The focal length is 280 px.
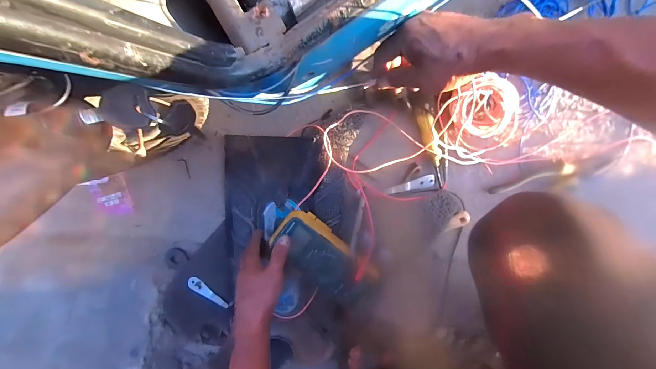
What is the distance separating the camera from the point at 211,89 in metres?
0.228

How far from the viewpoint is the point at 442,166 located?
1.662ft

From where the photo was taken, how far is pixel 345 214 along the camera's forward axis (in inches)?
20.03

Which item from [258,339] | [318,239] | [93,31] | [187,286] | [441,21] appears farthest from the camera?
[187,286]

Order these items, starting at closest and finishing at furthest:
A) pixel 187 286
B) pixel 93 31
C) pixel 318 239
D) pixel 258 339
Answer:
pixel 93 31 → pixel 258 339 → pixel 318 239 → pixel 187 286

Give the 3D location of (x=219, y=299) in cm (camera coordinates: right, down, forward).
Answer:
(-23.5, 24.8, 60.1)

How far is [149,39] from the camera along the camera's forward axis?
15.8 cm

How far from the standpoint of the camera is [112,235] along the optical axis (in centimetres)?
67.6

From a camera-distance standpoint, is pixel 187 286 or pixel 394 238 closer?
pixel 394 238

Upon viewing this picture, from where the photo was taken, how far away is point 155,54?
0.546 feet

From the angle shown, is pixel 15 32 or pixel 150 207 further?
pixel 150 207

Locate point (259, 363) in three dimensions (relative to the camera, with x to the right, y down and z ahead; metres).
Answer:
(-0.091, 0.241, 0.372)

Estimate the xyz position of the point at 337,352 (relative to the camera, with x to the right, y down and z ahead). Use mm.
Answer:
(20, 335, 554)

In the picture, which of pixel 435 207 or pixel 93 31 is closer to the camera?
pixel 93 31

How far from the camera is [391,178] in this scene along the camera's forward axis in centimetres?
51.0

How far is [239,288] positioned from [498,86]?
0.523m

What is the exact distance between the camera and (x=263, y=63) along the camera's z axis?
23.6 centimetres

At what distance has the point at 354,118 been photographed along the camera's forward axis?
51.1cm

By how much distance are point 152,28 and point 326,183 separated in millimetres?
364

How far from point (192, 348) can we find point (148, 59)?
2.266ft

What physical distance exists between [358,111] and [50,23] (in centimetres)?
43.2

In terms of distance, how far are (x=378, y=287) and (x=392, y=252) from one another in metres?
0.070

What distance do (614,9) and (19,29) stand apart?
725 millimetres
